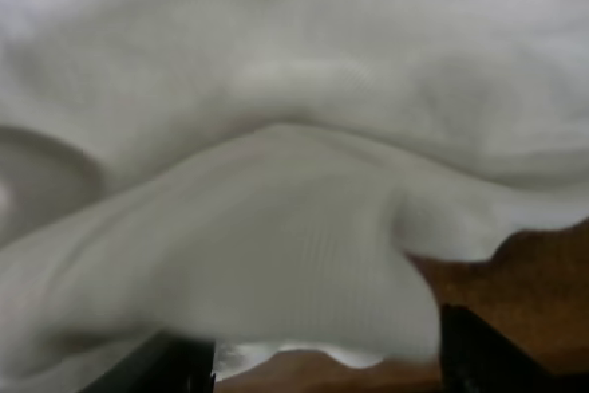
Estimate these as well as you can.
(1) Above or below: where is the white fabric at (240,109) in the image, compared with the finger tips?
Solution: above
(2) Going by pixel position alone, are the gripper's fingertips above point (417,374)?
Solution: yes
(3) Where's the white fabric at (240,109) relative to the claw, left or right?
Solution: left
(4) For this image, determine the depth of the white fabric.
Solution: ~64 millimetres
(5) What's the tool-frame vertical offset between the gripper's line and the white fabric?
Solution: up 52 millimetres
